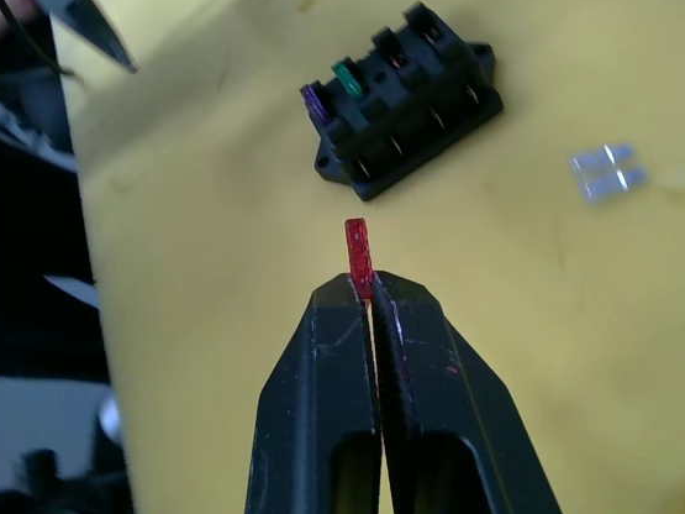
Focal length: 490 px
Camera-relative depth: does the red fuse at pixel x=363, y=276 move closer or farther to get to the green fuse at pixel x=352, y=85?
farther
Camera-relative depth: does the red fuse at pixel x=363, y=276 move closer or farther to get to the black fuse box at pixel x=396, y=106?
farther
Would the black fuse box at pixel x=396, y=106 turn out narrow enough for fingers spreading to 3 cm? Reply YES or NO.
NO
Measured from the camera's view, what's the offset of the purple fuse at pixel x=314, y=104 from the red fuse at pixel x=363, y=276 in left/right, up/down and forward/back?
1.1 cm left, 6.2 cm up and 9.2 cm forward
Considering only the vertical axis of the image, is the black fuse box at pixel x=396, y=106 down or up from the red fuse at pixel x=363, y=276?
up
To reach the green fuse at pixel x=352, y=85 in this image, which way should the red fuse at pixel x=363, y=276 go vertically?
up
